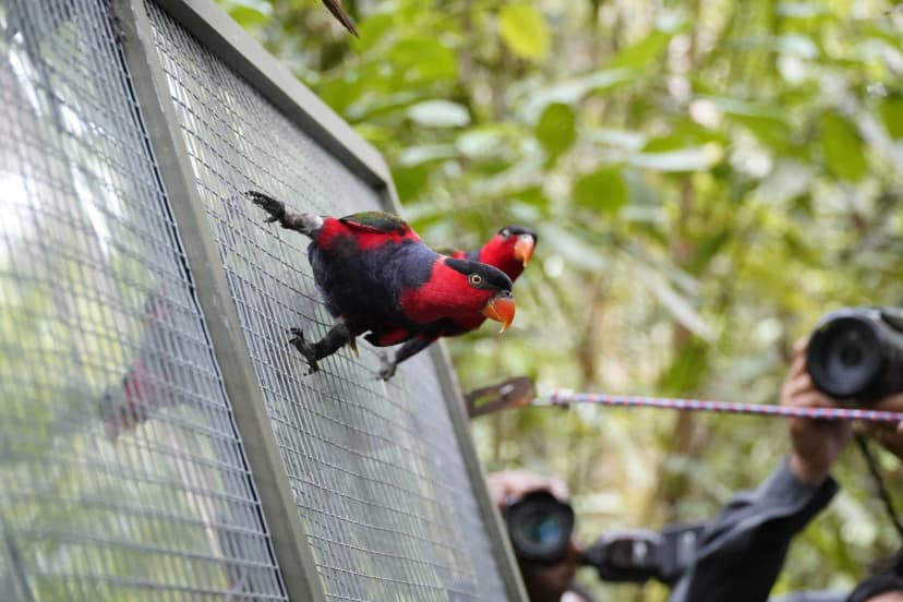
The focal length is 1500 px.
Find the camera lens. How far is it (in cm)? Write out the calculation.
Pixel: (845, 357)
Opposite edges: (833, 396), (857, 316)
Apparent size = sqrt((857 - 833)^2 + (396 - 316)^2) = 84 px
Real size: about 8.4 cm
Depth = focal length * real size / apparent size = 1500 * 8.4 / 84 = 150.0 cm
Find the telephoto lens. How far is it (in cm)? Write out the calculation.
Pixel: (540, 527)
Opposite edges: (530, 492), (549, 563)
Apparent size = sqrt((549 - 530)^2 + (563 - 492)^2) = 73 px
Real size: about 7.6 cm
Depth = focal length * real size / apparent size = 1500 * 7.6 / 73 = 156.2 cm
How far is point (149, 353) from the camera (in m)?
0.94
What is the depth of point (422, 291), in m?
1.07
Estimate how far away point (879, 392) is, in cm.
149.1
